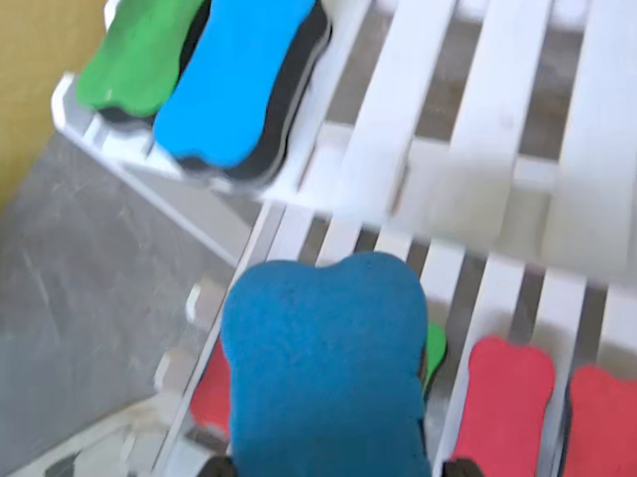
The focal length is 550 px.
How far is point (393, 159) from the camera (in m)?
0.17
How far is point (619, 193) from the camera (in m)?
0.15
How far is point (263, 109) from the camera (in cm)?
16.8
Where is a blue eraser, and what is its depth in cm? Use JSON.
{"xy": [225, 119], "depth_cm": 17.1}
